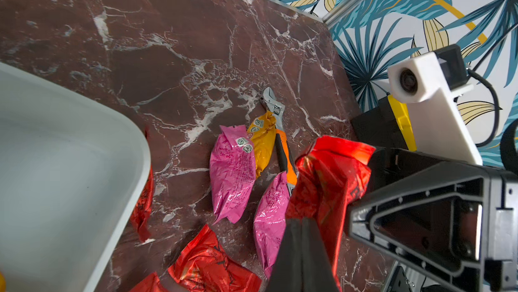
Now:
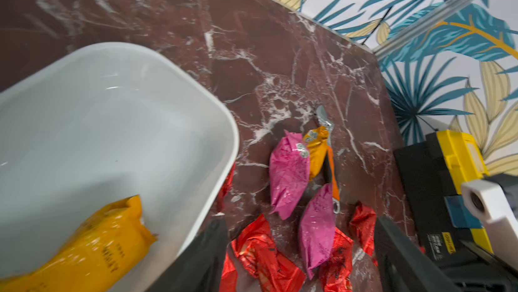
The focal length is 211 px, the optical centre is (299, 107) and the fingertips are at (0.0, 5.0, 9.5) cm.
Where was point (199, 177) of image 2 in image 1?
[107, 207]
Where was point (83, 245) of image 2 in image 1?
out of view
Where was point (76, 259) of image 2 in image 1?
out of view
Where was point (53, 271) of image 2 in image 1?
out of view
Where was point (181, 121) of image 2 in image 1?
[73, 139]
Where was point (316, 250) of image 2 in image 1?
[273, 246]
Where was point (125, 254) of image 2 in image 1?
out of view
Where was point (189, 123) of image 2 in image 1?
[84, 139]
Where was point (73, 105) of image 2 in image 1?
out of view
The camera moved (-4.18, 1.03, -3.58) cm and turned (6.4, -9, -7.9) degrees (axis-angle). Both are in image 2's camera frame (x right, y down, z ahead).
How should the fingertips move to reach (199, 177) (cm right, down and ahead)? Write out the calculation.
In image 1: (107, 207)
Lens distortion: small
Corrected for the turn = (107, 207) rotated by (-6.4, 9, 7.9) degrees = (141, 199)
Shift in x = 141 - 199 = -58 px
Pixels from centre = 141 - 299 = -158 px
Depth = (focal length × move right - pixels from centre × move ahead) / shift = (211 × (-4.18) - (-158) × (-3.58)) / (-58) = (-881.98 - 565.64) / (-58) = -1447.62 / (-58) = 25.0 cm
Right of the camera ≈ -11.9 cm
Down from the camera ≈ 7.8 cm
Offset = (right, down, depth) - fingertips = (-11.9, 7.8, 25.0) - (0.0, 5.0, 9.5) = (-11.9, 2.8, 15.5) cm
Between the fingers? no
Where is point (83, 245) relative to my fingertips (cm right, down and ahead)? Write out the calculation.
In image 1: out of view, so can't triangulate
Depth by eye ≈ 15.5 cm
Right of the camera ≈ -16.0 cm
Down from the camera ≈ 9.6 cm
Offset = (right, down, depth) - fingertips = (-16.0, 9.6, 15.5) - (0.0, 5.0, 9.5) = (-16.0, 4.6, 6.0) cm
Between the fingers? no
